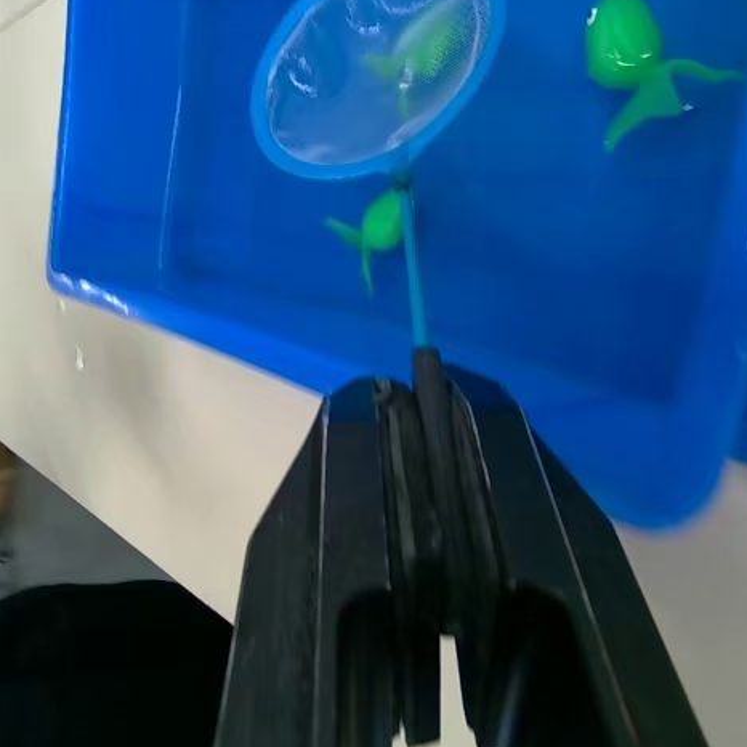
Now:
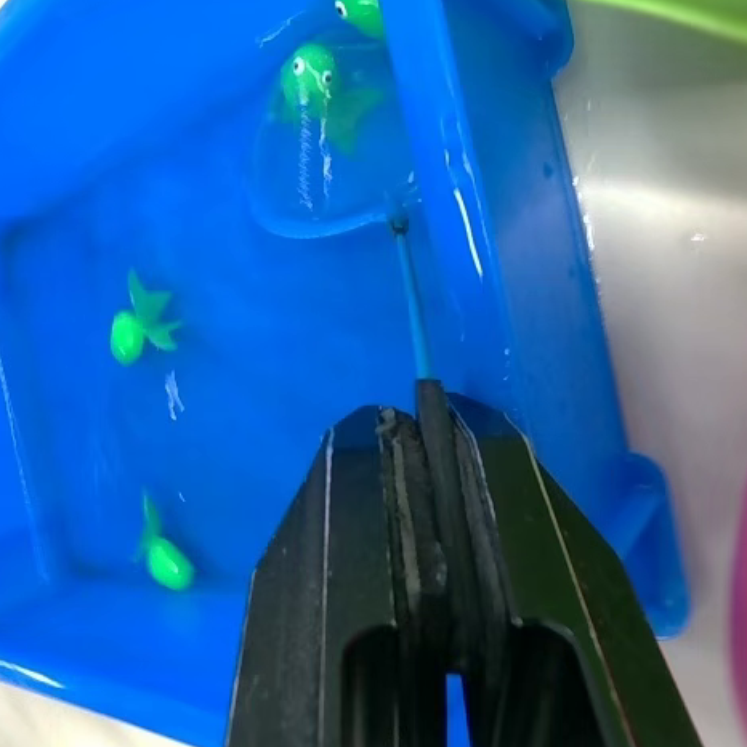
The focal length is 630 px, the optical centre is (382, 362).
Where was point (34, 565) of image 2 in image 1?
[156, 271]
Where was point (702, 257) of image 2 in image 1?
out of view
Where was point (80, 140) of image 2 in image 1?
out of view
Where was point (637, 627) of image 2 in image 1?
on the gripper
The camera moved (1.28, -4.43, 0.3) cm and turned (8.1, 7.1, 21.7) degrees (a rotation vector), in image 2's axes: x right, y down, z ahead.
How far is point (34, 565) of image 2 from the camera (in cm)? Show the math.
In image 1: (156, 271)
Lens distortion: small
Without the rotation = (156, 271) rotated by (-8.1, -7.1, -21.7) degrees = (63, 466)
Disparity in y = 466 − 565 = -99 px
Pixels from centre = 466 − 362 = 104 px
Depth = (focal length × move down − pixels from centre × move ahead) / disparity = (630 × (-4.43) − 104 × 0.3) / (-99) = (-2790.9 − 31.2) / (-99) = -2822.1 / (-99) = 28.5 cm
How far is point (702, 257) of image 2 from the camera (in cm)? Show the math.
In image 1: out of view, so can't triangulate
Depth by eye ≈ 13.9 cm
